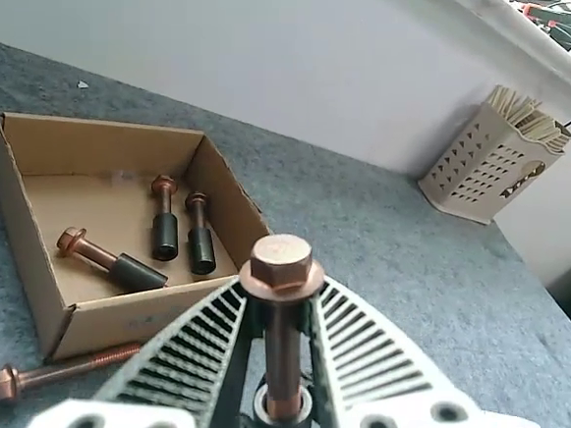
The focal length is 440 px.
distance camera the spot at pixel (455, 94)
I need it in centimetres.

60.7 cm

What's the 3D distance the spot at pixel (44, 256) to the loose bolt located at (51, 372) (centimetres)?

5.9 cm

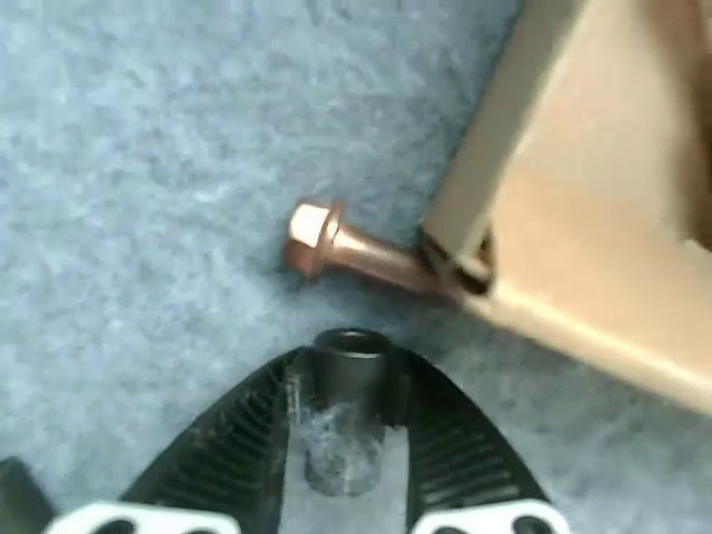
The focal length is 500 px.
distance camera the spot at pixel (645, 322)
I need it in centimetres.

7.3 cm

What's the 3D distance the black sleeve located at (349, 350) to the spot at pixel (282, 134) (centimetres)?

4.8 cm

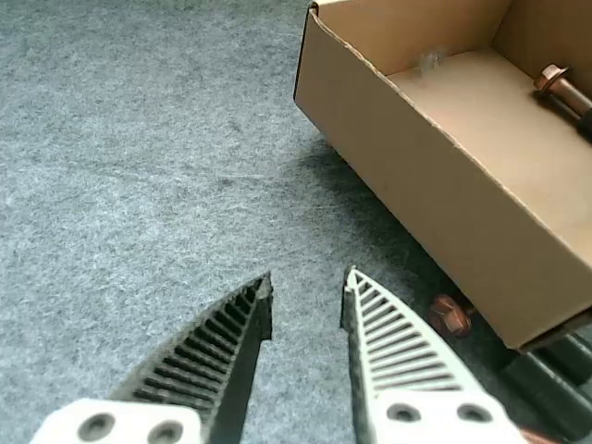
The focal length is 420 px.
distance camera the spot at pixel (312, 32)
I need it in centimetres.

18.5 cm

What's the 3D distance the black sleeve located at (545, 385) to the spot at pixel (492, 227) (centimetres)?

6.9 cm

